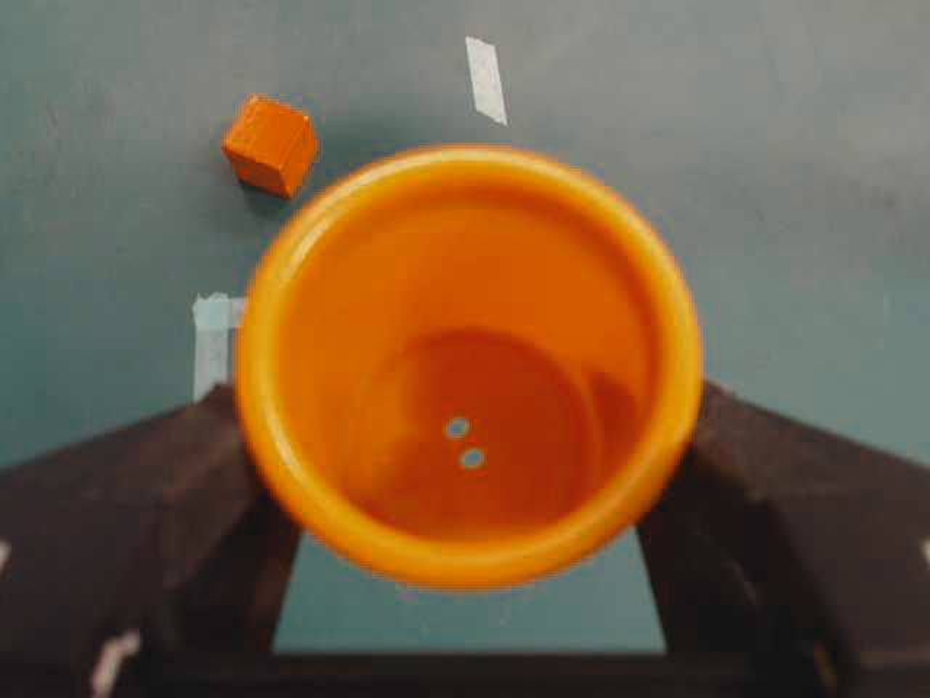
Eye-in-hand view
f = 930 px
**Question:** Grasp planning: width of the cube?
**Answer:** About 3.3 cm.

